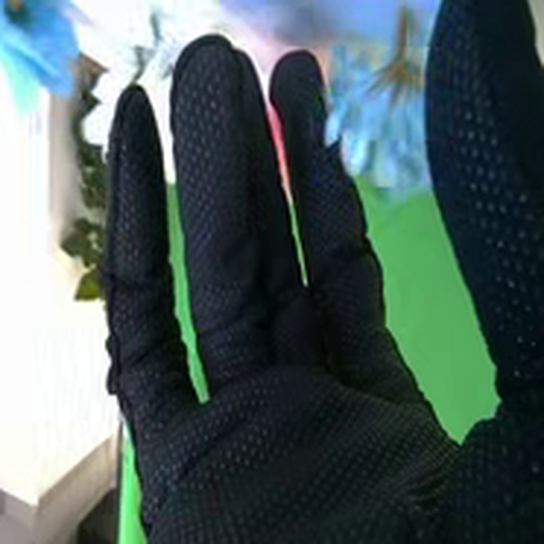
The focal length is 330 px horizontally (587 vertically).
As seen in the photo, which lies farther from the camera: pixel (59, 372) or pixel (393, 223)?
pixel (59, 372)
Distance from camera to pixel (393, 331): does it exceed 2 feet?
yes
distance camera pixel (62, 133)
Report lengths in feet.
9.6 feet
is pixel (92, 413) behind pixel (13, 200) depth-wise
yes
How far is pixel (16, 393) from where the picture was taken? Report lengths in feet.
9.6 feet
